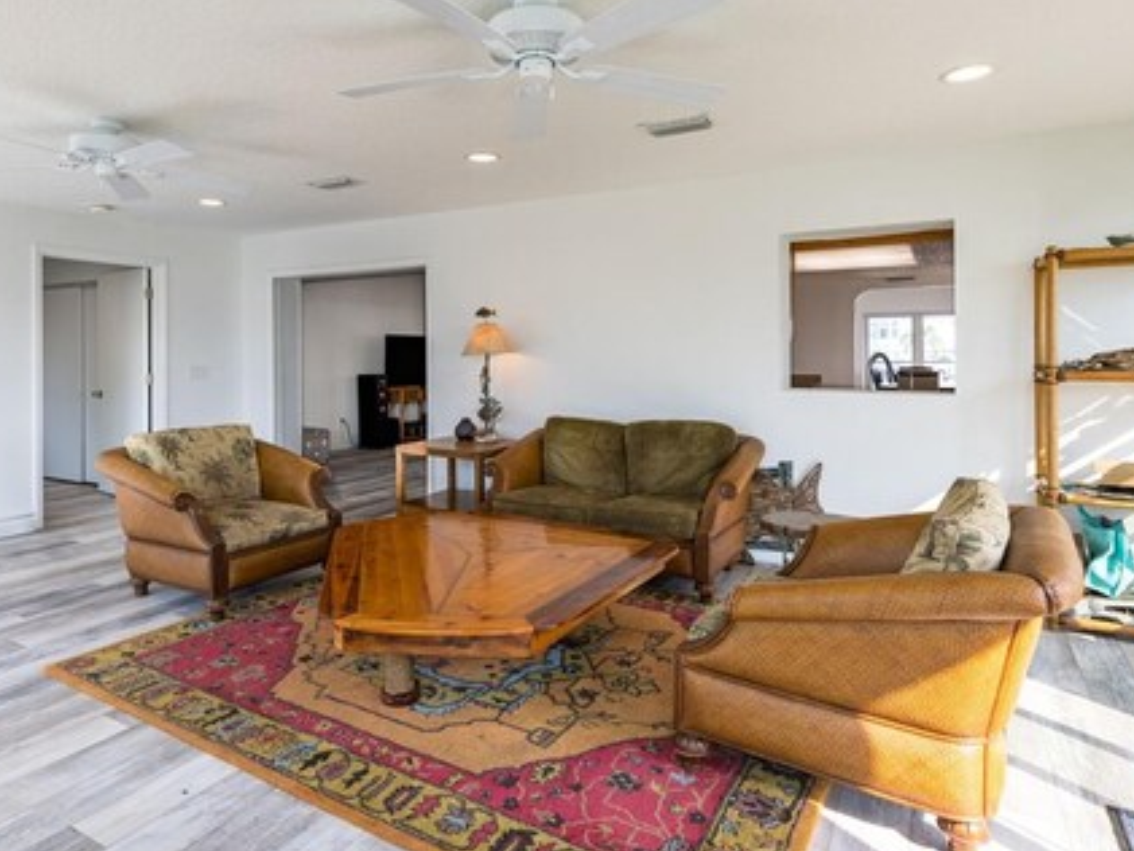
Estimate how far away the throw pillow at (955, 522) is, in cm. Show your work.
Endpoints: (903, 571), (998, 485)
Physical size ≈ 37.2 cm
Size in the image = √((998 − 903)² + (571 − 485)²) = 128 px
Focal length ≈ 730 px
Depth = focal length × physical size / size in the image = 730 × 37.2 / 128 = 212.2 cm
